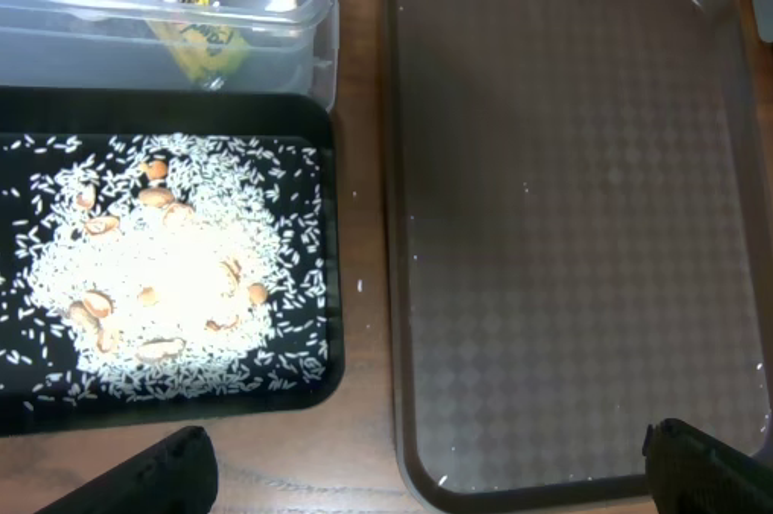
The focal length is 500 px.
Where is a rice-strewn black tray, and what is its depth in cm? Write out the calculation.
Location: (15, 134)
Edge pixels: (139, 92), (139, 421)
Apparent size = 421 - 92 = 329 px
Actual size: about 19.1 cm
Depth = focal length * actual size / apparent size = 500 * 19.1 / 329 = 29.0 cm
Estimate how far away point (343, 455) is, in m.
0.306
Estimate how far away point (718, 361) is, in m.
0.366
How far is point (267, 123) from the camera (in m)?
0.314
